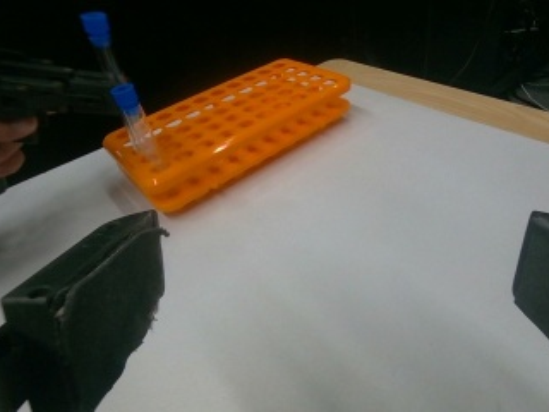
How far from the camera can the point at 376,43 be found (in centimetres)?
145.6

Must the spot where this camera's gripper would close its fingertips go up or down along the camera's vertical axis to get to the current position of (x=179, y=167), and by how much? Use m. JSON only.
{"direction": "up", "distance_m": 0.039}

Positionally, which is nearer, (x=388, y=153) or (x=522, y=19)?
(x=388, y=153)

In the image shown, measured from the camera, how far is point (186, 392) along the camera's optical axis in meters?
0.222

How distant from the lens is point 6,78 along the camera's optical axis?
267 mm

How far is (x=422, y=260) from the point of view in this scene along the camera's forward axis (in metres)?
0.259

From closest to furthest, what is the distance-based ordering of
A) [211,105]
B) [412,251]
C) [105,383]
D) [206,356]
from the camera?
[105,383], [206,356], [412,251], [211,105]

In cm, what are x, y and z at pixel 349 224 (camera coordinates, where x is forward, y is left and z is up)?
(30.0, -6.1, -1.5)

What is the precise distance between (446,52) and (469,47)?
7.7cm

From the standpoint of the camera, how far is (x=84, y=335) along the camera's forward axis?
6.5 cm

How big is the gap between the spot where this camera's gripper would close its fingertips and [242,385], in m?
0.148

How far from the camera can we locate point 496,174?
31.0cm

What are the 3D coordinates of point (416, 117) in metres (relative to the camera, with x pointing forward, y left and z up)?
(0.405, -0.158, 0.098)

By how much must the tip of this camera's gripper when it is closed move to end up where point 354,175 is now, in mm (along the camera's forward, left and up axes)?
(235, -59, 35)

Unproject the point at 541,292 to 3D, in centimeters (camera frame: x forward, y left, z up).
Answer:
(7.6, -5.7, -1.9)

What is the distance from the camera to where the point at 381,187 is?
1.070ft

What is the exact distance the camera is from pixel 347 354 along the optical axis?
0.716 feet

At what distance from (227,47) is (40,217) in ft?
3.016

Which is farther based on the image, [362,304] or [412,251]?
[412,251]

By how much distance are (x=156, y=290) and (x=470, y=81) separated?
64.03 inches

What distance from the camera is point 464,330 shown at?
214 millimetres

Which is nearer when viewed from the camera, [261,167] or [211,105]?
[261,167]

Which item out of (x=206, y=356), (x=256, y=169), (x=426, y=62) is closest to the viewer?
(x=206, y=356)

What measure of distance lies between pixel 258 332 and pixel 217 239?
0.098 m

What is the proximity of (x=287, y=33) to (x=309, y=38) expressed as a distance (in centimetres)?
12.8

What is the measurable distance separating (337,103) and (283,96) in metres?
0.063

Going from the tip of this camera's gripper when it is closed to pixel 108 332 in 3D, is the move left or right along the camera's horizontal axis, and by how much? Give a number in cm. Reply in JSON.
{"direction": "left", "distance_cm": 4.7}
